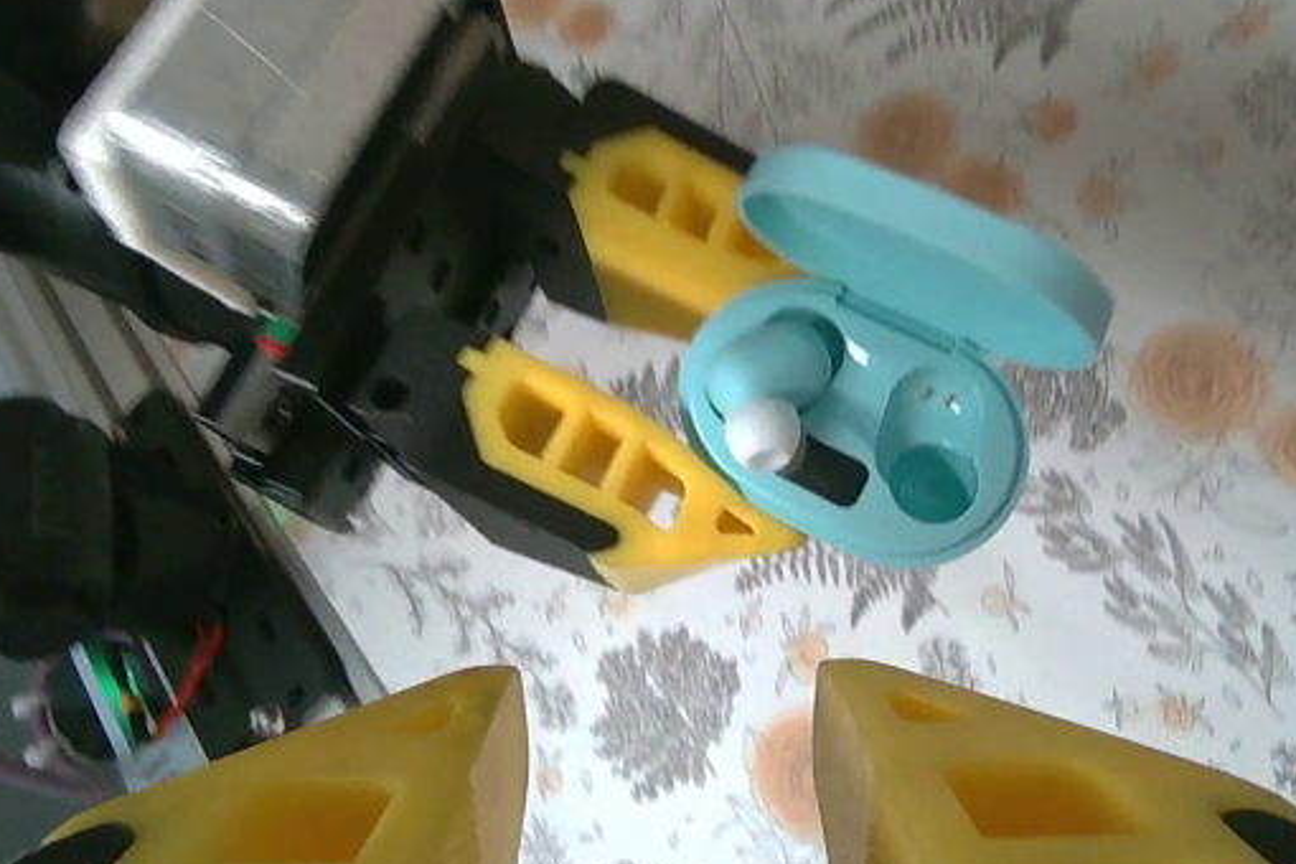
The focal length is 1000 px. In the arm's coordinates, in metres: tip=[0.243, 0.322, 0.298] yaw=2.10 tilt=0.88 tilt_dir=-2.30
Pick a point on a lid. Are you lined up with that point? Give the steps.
Lid: pixel (900, 242)
Where the gripper would land if lowered straight down: (954, 717)
Error right in the picture: about 0.023 m, after correcting for the viewing angle (in raw pixels, the point is left of the landing spot)
Error up in the picture: about 0.061 m
Picture right, in the arm's axes = (cos(yaw), sin(yaw)) = (cos(2.10), sin(2.10)) = (-0.505, 0.863)
Picture up, in the arm's axes = (-sin(yaw), cos(yaw)) = (-0.863, -0.505)
Move = error right * picture right + error up * picture up = 0.023 * (-0.505, 0.863) + 0.061 * (-0.863, -0.505) = (-0.064, -0.011) m
Goal = tip + move = (0.243, 0.322) + (-0.064, -0.011) = (0.179, 0.311) m
Distance to move = sqrt((-0.064)^2 + (-0.011)^2) = 0.065 m
Lined up (within 0.02 m)? 0.065 >= 0.02, so no
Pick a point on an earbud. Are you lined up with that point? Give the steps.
Earbud: pixel (771, 374)
Where the gripper would land if lowered straight down: (954, 717)
Error right in the picture: about -0.002 m
Error up in the picture: about 0.051 m
Picture right, in the arm's axes = (cos(yaw), sin(yaw)) = (cos(2.10), sin(2.10)) = (-0.505, 0.863)
Picture up, in the arm's axes = (-sin(yaw), cos(yaw)) = (-0.863, -0.505)
Move = error right * picture right + error up * picture up = -0.002 * (-0.505, 0.863) + 0.051 * (-0.863, -0.505) = (-0.043, -0.027) m
Goal = tip + move = (0.243, 0.322) + (-0.043, -0.027) = (0.200, 0.295) m
Distance to move = sqrt((-0.043)^2 + (-0.027)^2) = 0.051 m
Lined up (within 0.02 m)? 0.051 >= 0.02, so no
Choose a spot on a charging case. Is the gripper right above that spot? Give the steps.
Charging case: pixel (931, 290)
Where the gripper would land if lowered straight down: (954, 717)
Error right in the picture: about 0.025 m, after correcting for the viewing angle (in raw pixels, the point is left of the landing spot)
Error up in the picture: about 0.060 m
Picture right, in the arm's axes = (cos(yaw), sin(yaw)) = (cos(2.10), sin(2.10)) = (-0.505, 0.863)
Picture up, in the arm's axes = (-sin(yaw), cos(yaw)) = (-0.863, -0.505)
Move = error right * picture right + error up * picture up = 0.025 * (-0.505, 0.863) + 0.060 * (-0.863, -0.505) = (-0.064, -0.009) m
Goal = tip + move = (0.243, 0.322) + (-0.064, -0.009) = (0.179, 0.313) m
Distance to move = sqrt((-0.064)^2 + (-0.009)^2) = 0.065 m
Lined up (within 0.02 m)? 0.065 >= 0.02, so no
